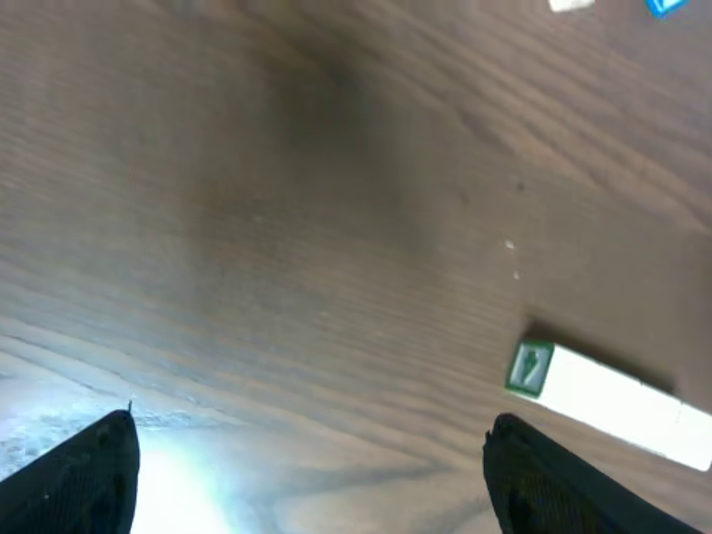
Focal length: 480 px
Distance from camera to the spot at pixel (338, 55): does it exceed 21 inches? no
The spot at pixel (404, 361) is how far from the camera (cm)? ~25.9 centimeters
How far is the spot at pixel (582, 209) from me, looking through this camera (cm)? ~30.4 centimeters
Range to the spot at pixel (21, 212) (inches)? ~7.9 inches
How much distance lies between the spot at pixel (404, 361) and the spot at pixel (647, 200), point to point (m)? ~0.194 meters
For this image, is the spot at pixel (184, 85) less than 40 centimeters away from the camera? yes
